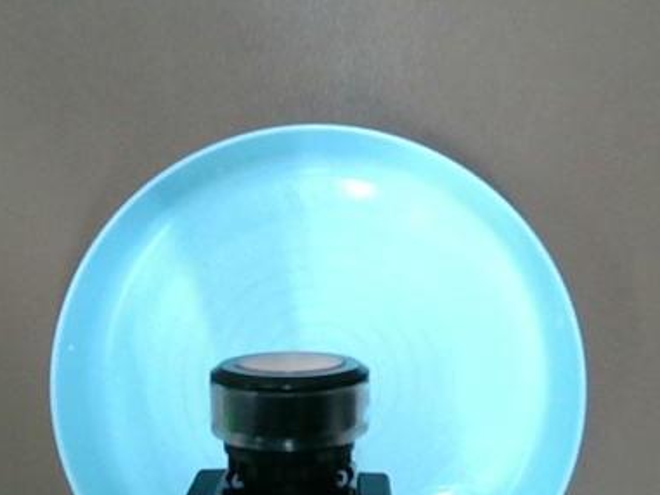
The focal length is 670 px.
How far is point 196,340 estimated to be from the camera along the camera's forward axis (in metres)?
0.24

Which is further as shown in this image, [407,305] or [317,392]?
[407,305]

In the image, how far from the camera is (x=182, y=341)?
245 mm

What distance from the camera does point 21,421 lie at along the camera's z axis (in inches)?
9.88

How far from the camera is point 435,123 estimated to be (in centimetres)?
24.6

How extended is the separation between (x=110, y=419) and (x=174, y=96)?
0.12m

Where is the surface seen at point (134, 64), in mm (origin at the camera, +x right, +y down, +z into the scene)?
(-71, -66, 245)

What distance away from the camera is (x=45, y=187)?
0.811ft

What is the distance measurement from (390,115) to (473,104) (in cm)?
3.0

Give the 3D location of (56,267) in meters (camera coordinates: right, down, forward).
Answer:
(-0.101, 0.008, 0.248)

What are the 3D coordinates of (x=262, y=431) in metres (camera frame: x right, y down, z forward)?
(-0.013, 0.037, 0.133)

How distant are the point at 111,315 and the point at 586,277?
17.4cm

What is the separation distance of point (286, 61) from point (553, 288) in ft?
0.41

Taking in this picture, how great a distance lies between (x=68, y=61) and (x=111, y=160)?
0.04 metres

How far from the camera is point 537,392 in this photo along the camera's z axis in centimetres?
23.9

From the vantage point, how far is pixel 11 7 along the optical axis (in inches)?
9.62

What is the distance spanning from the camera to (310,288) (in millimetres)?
243

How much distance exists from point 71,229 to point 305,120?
3.73 inches

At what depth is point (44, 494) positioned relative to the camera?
0.25m

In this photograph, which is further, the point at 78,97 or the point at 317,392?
the point at 78,97
